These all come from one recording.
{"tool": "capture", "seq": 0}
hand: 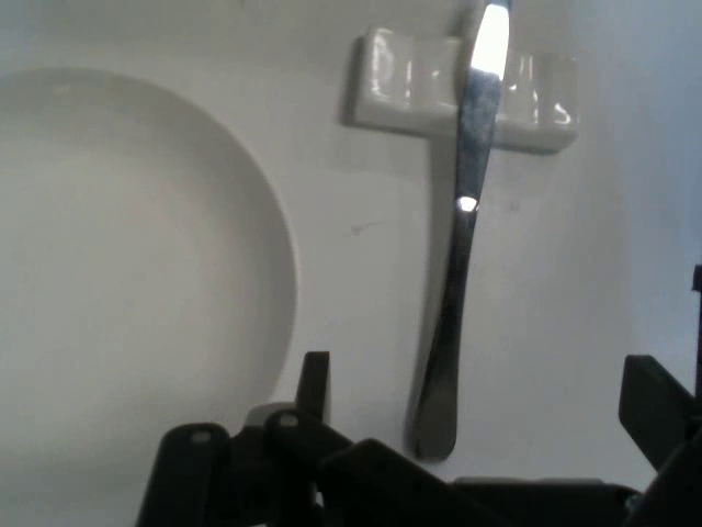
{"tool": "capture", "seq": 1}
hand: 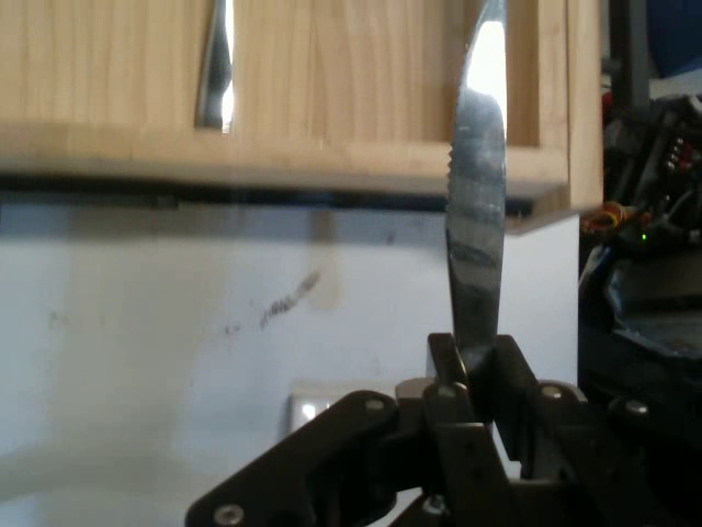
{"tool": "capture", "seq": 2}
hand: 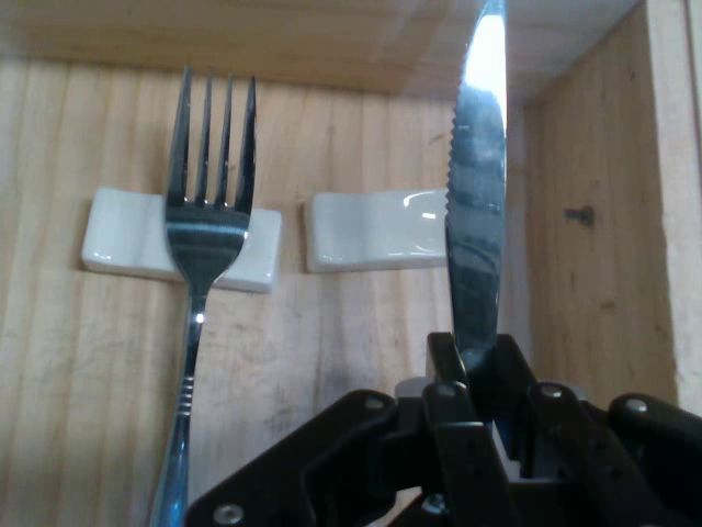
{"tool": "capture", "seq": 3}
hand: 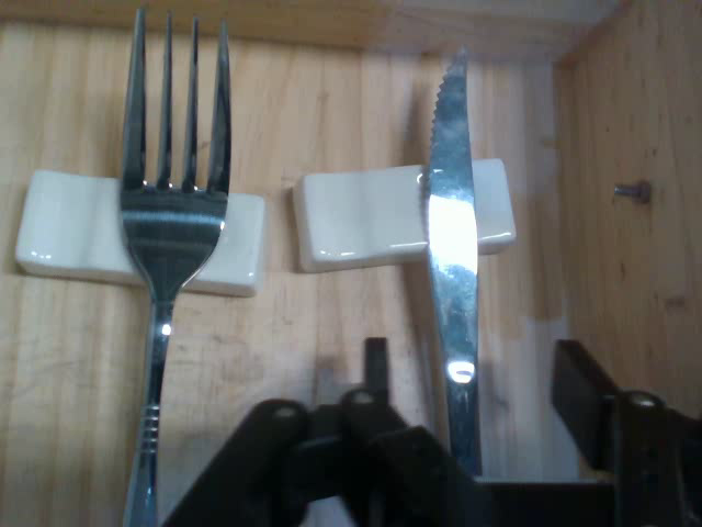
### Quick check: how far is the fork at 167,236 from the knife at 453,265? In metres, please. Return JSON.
{"answer_m": 0.095}

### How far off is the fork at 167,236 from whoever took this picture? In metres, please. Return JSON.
{"answer_m": 0.208}

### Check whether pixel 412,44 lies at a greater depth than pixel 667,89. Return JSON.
{"answer": true}

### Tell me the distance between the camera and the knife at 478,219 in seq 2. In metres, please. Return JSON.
{"answer_m": 0.167}

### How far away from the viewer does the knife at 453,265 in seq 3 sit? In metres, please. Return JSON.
{"answer_m": 0.228}

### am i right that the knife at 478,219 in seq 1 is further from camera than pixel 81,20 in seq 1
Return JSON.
{"answer": false}

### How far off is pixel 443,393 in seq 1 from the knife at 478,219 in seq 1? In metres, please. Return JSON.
{"answer_m": 0.049}

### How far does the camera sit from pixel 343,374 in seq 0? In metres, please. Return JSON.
{"answer_m": 0.294}

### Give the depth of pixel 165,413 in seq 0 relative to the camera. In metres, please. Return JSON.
{"answer_m": 0.275}

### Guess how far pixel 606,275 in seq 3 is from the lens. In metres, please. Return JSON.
{"answer_m": 0.229}

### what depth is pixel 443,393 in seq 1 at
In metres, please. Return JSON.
{"answer_m": 0.140}

